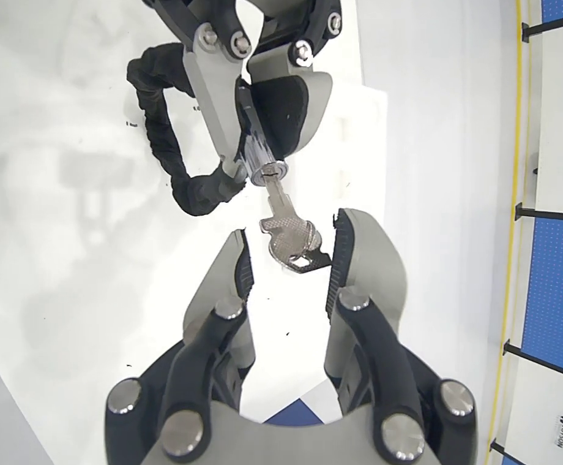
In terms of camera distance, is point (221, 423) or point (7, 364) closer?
point (221, 423)

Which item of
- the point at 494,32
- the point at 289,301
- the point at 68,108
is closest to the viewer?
the point at 68,108

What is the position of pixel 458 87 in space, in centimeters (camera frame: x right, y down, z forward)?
(108.2, -89.2, 169.5)

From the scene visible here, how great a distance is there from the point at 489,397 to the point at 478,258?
1.828 m

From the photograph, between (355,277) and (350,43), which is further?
(350,43)

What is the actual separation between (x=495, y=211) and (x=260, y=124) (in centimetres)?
271.8

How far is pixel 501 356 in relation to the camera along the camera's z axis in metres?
2.834

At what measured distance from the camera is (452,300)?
2.047 meters

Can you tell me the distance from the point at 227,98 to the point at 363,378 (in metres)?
0.121

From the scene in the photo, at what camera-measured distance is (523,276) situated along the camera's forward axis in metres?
2.573

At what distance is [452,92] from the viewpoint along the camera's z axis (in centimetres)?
166.3

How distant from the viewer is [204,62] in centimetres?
12.1

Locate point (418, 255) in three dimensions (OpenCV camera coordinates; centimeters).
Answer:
(82.9, 14.8, 173.2)

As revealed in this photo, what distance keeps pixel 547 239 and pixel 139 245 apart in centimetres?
315.5

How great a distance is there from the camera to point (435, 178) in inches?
66.98

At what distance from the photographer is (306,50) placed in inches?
5.16

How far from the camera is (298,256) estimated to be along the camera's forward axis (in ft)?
0.424

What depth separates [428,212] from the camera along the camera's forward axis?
171.7 centimetres

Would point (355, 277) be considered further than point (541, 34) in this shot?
No

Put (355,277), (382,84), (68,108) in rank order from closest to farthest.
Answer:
1. (355,277)
2. (68,108)
3. (382,84)

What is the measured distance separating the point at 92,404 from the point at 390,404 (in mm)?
458

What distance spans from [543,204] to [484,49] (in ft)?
4.676

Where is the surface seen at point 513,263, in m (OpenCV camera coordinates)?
(2.220, 0.301, 2.600)
